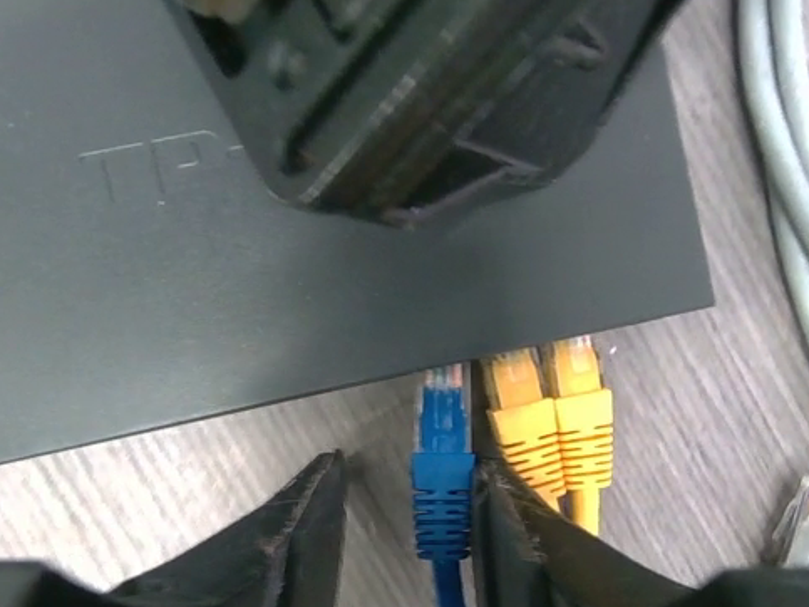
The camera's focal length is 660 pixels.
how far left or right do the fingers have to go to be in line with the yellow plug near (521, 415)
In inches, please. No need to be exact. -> Right: 1 inch
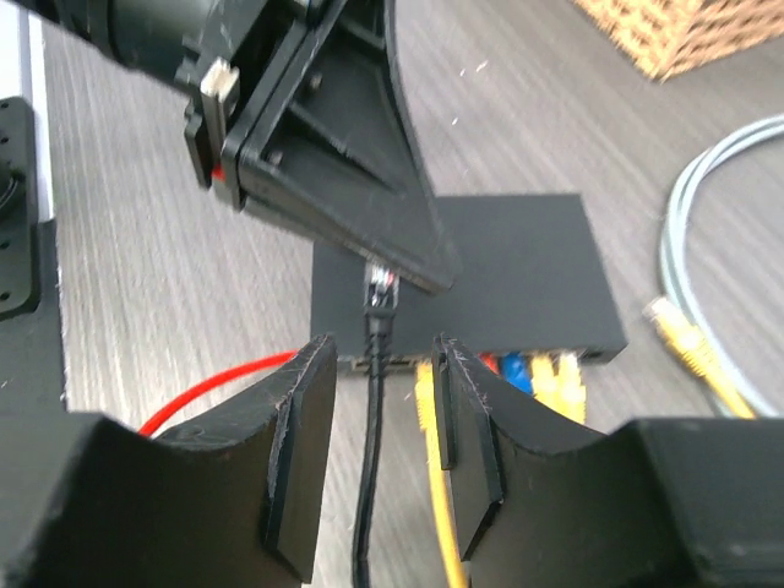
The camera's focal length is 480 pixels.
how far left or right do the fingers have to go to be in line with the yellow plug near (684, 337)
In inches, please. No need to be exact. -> Right: 6 inches
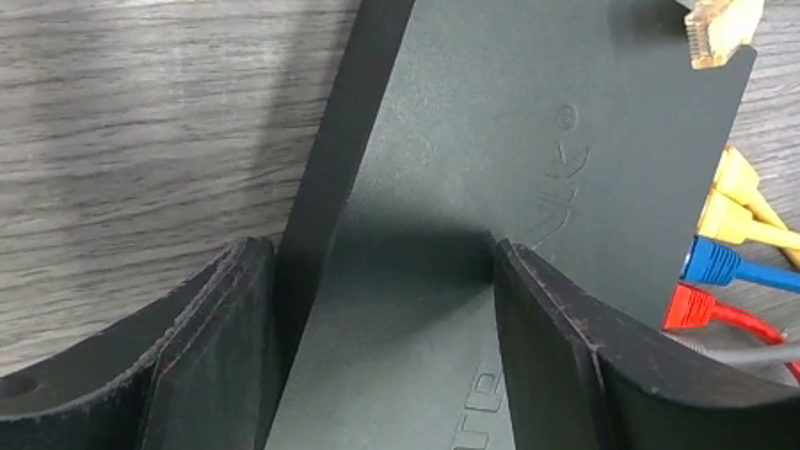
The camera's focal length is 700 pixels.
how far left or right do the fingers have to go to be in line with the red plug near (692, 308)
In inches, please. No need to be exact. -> Right: 3 inches
